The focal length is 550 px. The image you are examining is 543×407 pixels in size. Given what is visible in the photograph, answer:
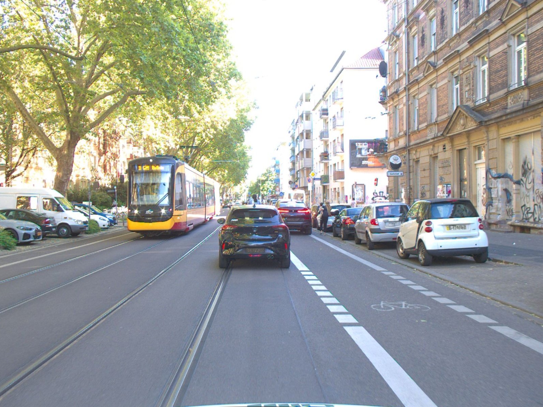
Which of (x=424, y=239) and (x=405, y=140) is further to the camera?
(x=405, y=140)

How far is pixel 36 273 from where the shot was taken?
493 inches

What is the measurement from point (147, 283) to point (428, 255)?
6.72 m

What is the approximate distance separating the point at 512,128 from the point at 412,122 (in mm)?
12655

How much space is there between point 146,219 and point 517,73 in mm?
16174

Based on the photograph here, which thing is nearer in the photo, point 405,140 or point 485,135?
point 485,135

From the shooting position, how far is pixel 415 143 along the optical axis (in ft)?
108

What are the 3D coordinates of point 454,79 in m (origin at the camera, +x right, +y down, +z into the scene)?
(9.28, -5.97, 27.90)

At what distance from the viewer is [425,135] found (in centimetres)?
3198

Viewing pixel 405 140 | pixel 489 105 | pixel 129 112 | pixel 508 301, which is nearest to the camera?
pixel 508 301

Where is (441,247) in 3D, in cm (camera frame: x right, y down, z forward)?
(403, 99, 1306)

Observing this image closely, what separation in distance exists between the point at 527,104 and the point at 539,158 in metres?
1.95

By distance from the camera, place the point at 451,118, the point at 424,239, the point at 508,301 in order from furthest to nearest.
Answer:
the point at 451,118
the point at 424,239
the point at 508,301

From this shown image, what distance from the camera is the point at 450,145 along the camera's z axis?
91.5 ft

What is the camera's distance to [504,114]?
21.7 m

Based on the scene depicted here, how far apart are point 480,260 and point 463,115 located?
14.0m

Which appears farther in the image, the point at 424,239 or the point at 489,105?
the point at 489,105

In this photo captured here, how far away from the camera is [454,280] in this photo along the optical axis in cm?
1086

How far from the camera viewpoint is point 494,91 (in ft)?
75.9

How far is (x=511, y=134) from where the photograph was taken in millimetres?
21933

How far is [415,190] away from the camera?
34.3 metres

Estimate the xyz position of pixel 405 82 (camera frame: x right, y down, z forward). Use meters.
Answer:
(8.57, -7.40, 35.19)

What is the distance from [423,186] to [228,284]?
24.3m
